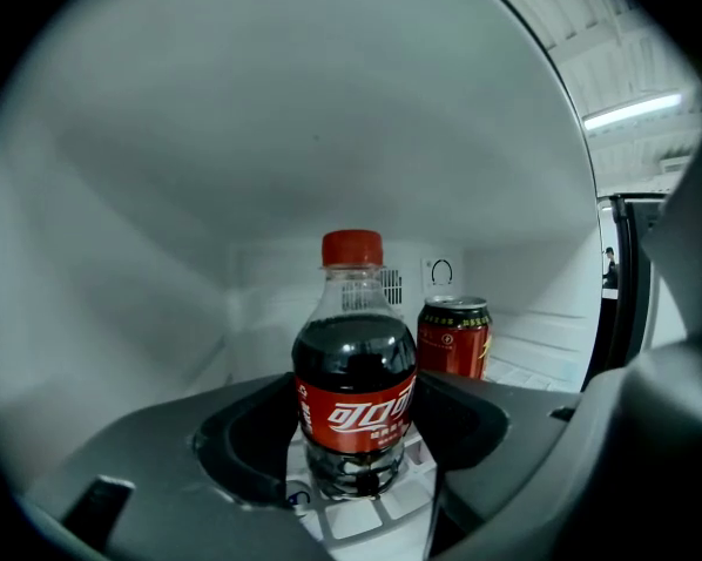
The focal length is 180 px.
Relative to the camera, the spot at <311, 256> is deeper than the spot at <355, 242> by 121 millimeters.
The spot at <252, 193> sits 83 millimeters from the camera.
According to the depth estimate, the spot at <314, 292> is 203 millimeters from the camera.
